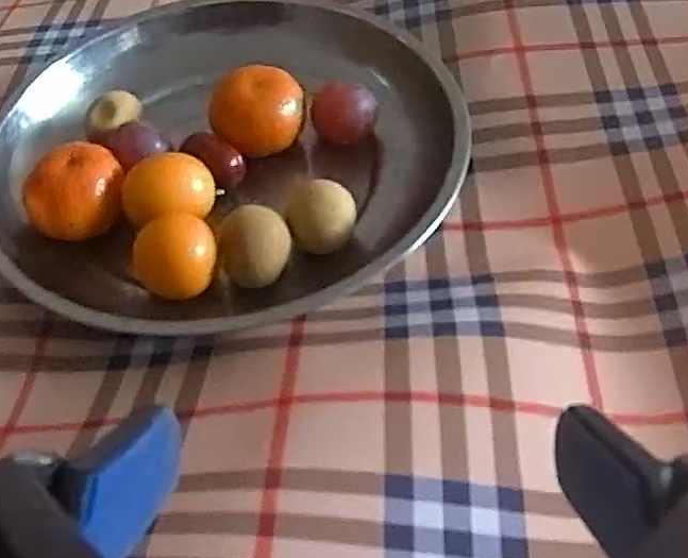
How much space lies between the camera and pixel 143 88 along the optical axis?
1.244 ft

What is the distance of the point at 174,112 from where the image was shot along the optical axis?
372 millimetres

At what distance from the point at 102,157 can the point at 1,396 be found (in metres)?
0.10

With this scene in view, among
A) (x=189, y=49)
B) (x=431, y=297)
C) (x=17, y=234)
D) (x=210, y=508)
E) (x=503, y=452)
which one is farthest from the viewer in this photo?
(x=189, y=49)

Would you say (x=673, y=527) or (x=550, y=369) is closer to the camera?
(x=673, y=527)

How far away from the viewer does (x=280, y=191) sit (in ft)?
1.09

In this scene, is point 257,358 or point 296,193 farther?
point 296,193

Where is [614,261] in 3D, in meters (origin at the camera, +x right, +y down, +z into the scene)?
(0.103, -0.006, 0.292)

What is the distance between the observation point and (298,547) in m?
0.19

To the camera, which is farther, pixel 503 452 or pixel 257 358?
pixel 257 358

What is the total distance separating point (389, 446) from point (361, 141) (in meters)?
0.17

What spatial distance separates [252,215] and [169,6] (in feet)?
0.52

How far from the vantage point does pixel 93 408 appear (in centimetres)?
25.6

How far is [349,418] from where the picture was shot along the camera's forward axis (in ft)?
0.75

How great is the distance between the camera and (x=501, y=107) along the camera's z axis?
34.8 cm

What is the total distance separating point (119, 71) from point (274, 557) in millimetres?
271

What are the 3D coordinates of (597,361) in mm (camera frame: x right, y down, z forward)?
(86, 29, 260)

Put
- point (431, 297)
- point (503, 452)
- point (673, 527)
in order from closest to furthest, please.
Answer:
1. point (673, 527)
2. point (503, 452)
3. point (431, 297)

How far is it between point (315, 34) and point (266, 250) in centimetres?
14.6

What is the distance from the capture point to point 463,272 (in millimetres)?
295

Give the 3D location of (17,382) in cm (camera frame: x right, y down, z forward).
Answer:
(-11.9, 3.8, 27.1)

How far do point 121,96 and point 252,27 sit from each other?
3.40 inches

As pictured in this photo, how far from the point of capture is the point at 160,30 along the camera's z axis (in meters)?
0.39
